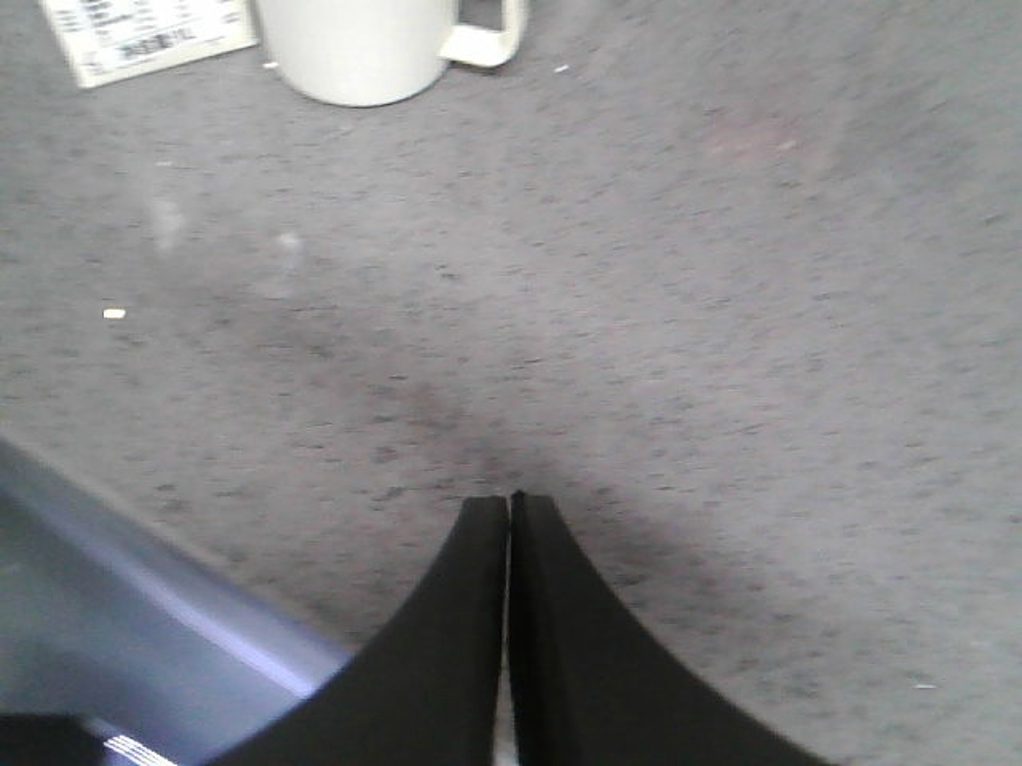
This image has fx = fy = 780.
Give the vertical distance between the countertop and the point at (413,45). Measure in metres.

0.023 metres

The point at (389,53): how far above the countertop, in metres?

0.023 metres

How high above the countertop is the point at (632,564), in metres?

0.000 metres

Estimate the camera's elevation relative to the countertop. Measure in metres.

0.219 metres

